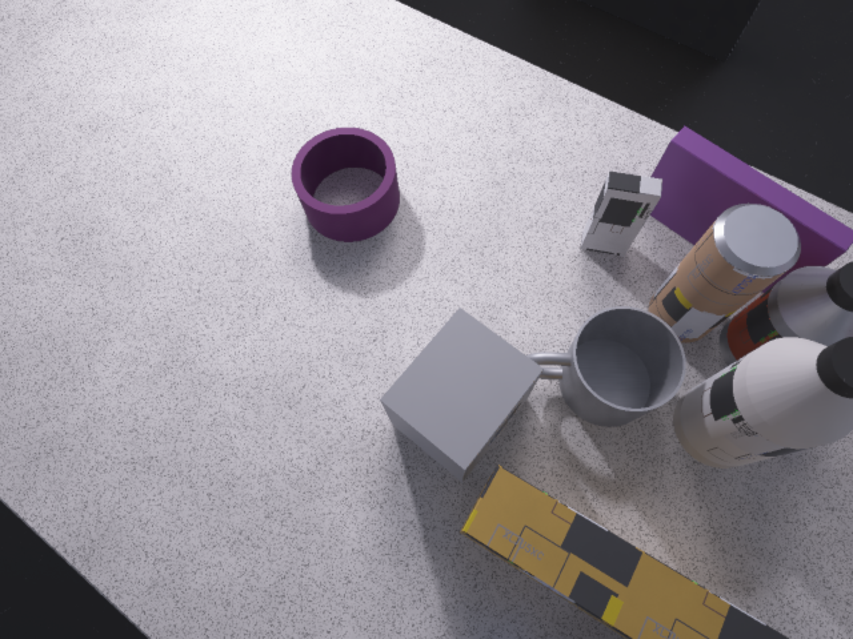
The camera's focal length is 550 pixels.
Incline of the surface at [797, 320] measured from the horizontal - 54 degrees
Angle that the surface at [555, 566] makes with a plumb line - 90 degrees
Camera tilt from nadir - 22 degrees
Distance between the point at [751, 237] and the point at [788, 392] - 3.9 in
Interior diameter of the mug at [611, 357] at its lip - 2.9 in
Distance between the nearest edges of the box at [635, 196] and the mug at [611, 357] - 3.1 in
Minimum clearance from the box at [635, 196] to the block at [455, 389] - 5.6 in
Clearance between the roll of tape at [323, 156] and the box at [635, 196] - 6.8 in
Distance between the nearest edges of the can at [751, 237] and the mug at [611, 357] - 1.0 in
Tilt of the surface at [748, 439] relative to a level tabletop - 90 degrees
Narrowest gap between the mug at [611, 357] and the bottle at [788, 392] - 0.7 in
